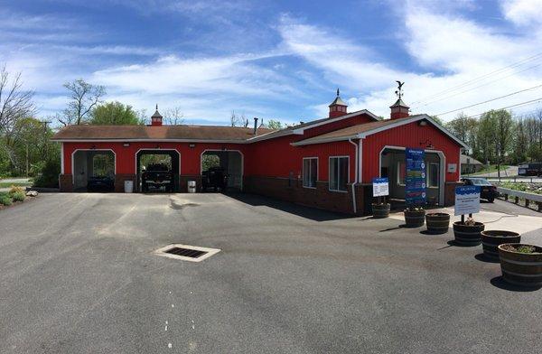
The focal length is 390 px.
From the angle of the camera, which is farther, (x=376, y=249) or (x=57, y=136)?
(x=57, y=136)

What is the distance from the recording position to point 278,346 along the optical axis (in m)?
4.29

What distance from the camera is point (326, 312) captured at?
206 inches

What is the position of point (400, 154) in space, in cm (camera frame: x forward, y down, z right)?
(2048, -115, 676)

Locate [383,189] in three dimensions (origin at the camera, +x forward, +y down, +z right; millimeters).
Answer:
(14625, 454, 4187)

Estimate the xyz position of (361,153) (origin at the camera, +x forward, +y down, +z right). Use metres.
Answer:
(15.21, -0.93, 3.52)

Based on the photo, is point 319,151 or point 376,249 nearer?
point 376,249

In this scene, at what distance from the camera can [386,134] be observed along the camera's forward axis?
637 inches

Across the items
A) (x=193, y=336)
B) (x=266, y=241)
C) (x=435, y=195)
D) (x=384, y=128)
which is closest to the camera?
(x=193, y=336)

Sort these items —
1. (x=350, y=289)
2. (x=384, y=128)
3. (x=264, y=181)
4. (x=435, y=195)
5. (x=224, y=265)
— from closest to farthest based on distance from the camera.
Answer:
(x=350, y=289) → (x=224, y=265) → (x=384, y=128) → (x=435, y=195) → (x=264, y=181)

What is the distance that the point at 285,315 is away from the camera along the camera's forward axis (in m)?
5.15

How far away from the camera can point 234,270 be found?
731 cm

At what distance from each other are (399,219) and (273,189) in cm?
1056

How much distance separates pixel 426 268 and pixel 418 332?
2.99m

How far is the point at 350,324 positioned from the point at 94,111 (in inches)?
2190

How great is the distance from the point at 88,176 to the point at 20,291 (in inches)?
1081

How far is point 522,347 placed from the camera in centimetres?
426

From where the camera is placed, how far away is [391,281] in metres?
6.63

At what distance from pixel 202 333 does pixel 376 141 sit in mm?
12715

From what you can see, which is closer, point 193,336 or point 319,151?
point 193,336

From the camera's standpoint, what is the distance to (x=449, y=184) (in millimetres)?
18453

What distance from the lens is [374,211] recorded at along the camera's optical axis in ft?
46.7

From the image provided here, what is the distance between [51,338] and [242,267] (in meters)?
3.61
